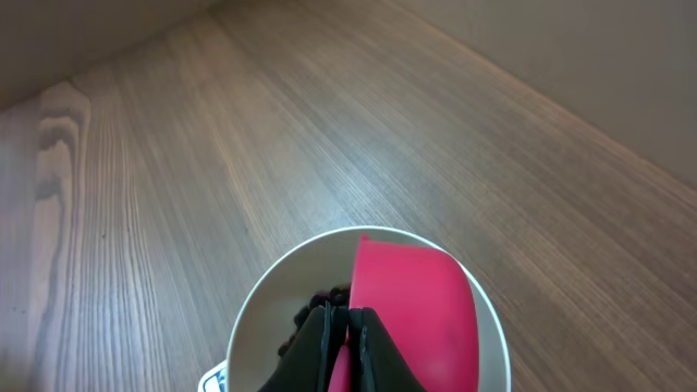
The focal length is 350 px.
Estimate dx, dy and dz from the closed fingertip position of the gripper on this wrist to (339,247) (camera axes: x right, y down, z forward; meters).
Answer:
(-0.004, 0.004, 0.169)

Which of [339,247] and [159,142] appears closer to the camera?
[339,247]

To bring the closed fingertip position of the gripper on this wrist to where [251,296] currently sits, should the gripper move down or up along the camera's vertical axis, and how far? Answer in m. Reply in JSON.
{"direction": "down", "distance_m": 0.034}

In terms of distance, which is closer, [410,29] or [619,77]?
[619,77]

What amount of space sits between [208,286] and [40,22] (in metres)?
0.62

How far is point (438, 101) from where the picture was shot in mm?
450

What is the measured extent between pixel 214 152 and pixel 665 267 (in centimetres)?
49.9

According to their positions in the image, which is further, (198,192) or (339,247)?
(198,192)

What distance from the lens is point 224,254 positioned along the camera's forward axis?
0.39 meters

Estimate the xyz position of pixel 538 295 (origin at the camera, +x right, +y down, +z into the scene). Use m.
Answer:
(0.164, 0.085, 0.298)

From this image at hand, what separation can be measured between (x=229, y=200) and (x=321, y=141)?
13.7 centimetres

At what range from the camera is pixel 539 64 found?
404mm

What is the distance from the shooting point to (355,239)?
258mm

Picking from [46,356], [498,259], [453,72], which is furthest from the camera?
[453,72]

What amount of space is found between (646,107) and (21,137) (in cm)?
89.4

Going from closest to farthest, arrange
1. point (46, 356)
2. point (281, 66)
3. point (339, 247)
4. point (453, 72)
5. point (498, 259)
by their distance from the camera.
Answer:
point (339, 247) → point (498, 259) → point (46, 356) → point (453, 72) → point (281, 66)

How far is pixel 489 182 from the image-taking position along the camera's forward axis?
0.37 m

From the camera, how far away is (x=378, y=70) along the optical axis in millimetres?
509

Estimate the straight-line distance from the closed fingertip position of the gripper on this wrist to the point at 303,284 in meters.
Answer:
0.18

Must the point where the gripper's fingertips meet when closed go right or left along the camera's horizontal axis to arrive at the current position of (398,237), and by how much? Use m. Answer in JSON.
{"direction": "right", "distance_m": 0.037}

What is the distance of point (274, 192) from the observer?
42.1 cm

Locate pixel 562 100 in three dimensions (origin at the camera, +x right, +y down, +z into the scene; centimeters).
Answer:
(25.0, -10.9, 40.2)

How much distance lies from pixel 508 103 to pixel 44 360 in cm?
58.2

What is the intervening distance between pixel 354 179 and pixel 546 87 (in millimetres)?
251

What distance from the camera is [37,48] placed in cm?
64.5

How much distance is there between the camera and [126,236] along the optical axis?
1.415 ft

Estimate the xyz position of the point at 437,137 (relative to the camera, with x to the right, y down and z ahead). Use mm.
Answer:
(109, -68, 416)
